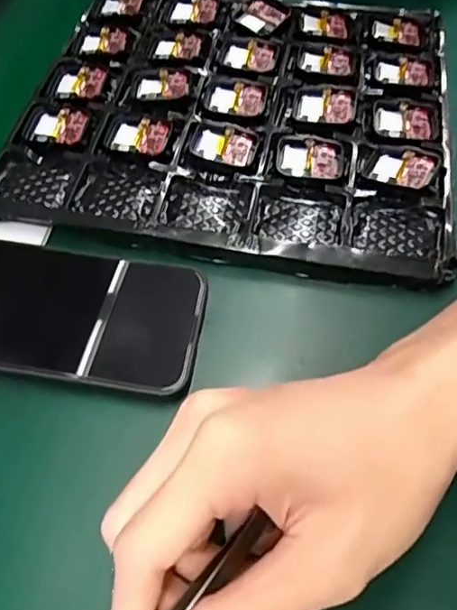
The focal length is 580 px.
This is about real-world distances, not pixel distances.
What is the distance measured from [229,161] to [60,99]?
0.14 m

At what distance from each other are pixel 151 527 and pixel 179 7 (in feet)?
1.37

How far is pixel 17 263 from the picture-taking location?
31.7cm

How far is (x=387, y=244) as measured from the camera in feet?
1.12

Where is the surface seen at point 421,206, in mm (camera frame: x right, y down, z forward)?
(116, -59, 353)

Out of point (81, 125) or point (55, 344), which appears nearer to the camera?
point (55, 344)

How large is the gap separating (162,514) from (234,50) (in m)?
0.36

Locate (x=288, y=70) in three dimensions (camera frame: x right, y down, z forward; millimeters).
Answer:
(44, -171, 425)

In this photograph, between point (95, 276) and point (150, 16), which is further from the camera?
point (150, 16)

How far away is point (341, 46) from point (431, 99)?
0.09m

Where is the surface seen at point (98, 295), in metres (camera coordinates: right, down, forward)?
(-0.070, -0.005, 0.314)

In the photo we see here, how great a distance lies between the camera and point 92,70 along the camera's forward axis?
1.382ft

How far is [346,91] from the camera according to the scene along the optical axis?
1.316 feet

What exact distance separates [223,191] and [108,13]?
0.706 ft

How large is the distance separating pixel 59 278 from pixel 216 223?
0.322ft

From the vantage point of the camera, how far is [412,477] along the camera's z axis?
0.20 m

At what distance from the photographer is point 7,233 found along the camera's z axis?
0.37m

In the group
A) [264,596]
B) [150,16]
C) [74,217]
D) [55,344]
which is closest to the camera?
[264,596]

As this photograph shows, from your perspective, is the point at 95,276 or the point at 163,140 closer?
the point at 95,276

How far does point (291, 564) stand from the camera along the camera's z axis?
0.639 feet

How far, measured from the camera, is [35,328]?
0.30 m

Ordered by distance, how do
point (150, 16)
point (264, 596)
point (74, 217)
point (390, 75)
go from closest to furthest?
point (264, 596) < point (74, 217) < point (390, 75) < point (150, 16)

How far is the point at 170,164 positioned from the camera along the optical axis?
0.37 m
